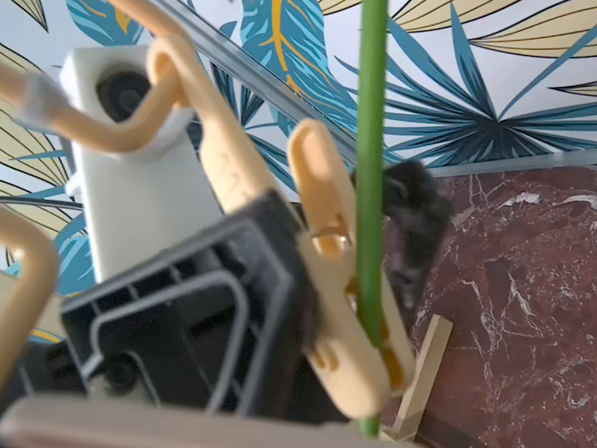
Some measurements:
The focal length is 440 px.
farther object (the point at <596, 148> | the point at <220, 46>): point at <220, 46>
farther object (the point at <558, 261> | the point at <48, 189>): point at <48, 189>
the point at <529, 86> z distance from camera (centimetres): 43
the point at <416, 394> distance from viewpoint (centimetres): 47
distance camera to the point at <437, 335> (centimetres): 48
